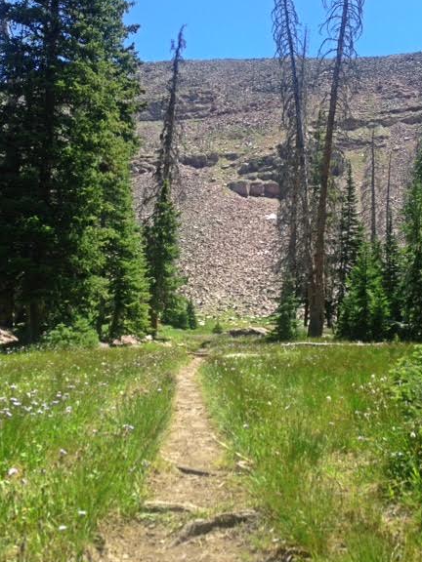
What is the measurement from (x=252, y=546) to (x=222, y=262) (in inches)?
2489

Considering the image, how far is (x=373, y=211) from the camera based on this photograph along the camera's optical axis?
181 ft

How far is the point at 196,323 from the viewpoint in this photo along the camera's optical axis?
50508mm

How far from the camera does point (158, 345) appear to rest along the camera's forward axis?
75.6ft

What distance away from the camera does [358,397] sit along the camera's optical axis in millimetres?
6254

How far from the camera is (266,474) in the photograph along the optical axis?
402 centimetres

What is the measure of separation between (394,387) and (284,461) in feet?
4.17

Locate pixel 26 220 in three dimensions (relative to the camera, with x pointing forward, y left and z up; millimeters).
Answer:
(16206, 6215, 2057)

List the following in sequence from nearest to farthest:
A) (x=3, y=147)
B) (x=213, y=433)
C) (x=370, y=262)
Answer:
(x=213, y=433)
(x=3, y=147)
(x=370, y=262)

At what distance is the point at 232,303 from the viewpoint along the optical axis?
191 feet

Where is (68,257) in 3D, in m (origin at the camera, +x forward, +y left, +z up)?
(17.33, 5.13, 0.86)

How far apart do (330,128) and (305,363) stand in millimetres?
13301

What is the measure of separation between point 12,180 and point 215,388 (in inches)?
471

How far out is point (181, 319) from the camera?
49.1 meters

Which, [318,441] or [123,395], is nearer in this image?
[318,441]

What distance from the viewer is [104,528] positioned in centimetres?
336

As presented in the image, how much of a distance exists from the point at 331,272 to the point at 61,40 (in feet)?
60.6

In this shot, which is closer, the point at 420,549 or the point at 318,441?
the point at 420,549

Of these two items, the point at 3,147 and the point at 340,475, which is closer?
the point at 340,475

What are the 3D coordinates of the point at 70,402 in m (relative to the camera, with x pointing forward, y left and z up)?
(6.27, 1.84, -1.60)

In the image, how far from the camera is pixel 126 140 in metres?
27.5

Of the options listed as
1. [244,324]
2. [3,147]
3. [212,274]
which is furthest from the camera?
[212,274]

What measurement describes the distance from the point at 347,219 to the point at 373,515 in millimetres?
43170
